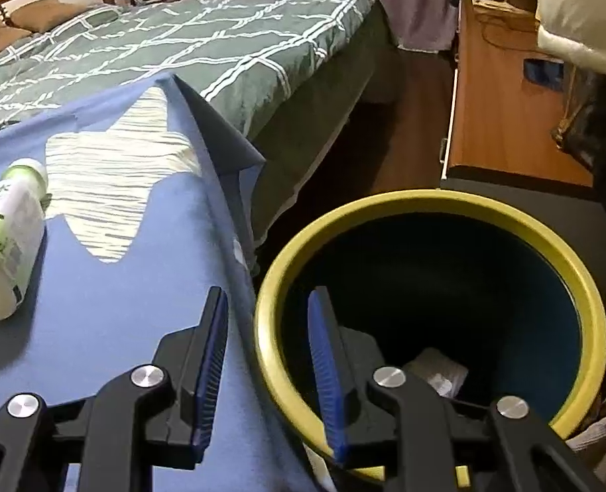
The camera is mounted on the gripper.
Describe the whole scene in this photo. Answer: A two-fingered black gripper reaches in over a bedroom, with a blue cloth on the left and a round, dark bin with a yellow rim on the right. A white bottle lies on the cloth at the left edge. Behind them are a bed with a green and white cover and a brown wooden surface.
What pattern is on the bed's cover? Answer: It has white lines crossing over a green background.
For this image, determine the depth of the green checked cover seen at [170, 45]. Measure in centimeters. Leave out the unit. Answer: 129.1
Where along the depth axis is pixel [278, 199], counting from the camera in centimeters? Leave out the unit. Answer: 106.3
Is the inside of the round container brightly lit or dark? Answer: The inside of the container is mostly dark and in shadow.
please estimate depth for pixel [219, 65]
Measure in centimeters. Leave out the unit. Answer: 96.6
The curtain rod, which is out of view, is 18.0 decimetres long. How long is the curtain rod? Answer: The curtain rod is 18.0 decimetres long.
